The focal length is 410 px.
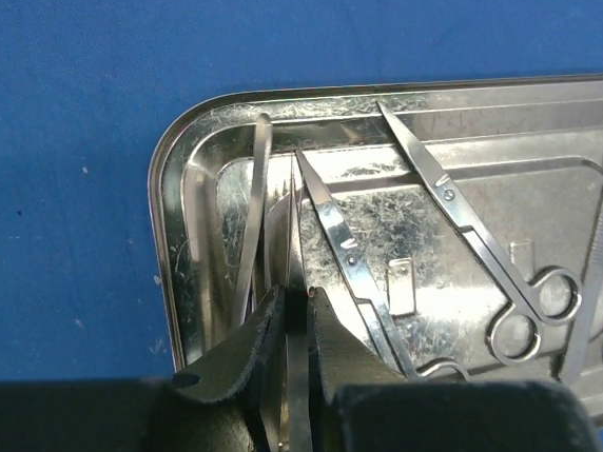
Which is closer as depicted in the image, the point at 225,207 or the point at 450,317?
the point at 225,207

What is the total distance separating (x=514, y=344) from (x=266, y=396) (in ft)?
0.465

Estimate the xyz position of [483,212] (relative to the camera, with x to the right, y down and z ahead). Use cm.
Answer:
(7.9, -0.6, 17.4)

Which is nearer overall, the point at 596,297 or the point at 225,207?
the point at 225,207

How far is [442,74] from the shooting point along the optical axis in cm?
16.5

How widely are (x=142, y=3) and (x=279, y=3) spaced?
48 mm

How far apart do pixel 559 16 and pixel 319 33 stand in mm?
109

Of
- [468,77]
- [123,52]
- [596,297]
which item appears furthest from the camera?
[596,297]

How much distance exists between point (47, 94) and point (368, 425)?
0.507ft

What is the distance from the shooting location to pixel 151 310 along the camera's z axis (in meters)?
0.155

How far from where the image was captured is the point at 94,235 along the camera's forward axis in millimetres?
149

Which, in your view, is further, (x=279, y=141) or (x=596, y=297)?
(x=596, y=297)

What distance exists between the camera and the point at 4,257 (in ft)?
0.477

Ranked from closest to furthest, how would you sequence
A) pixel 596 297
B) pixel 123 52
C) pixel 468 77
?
pixel 123 52
pixel 468 77
pixel 596 297

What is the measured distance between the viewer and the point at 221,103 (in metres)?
0.146

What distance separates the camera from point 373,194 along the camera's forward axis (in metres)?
0.164

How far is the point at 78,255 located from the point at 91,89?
0.058 m

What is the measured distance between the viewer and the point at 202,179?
0.150 meters

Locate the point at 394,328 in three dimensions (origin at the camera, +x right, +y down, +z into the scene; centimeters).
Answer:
(3.9, 4.3, 17.1)

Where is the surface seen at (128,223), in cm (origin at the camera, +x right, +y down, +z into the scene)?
(-6.2, -0.1, 15.1)

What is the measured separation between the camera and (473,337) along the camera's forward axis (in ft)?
0.589

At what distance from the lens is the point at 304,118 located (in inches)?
5.95

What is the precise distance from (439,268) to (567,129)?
0.087 m
